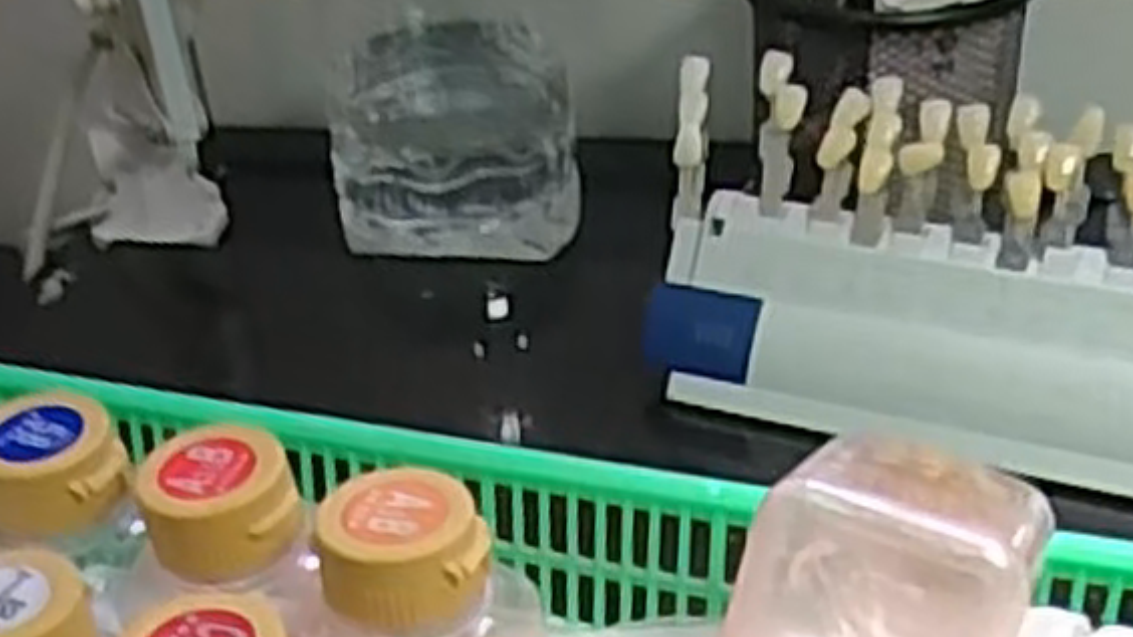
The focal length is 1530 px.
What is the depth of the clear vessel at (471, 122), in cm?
53.5
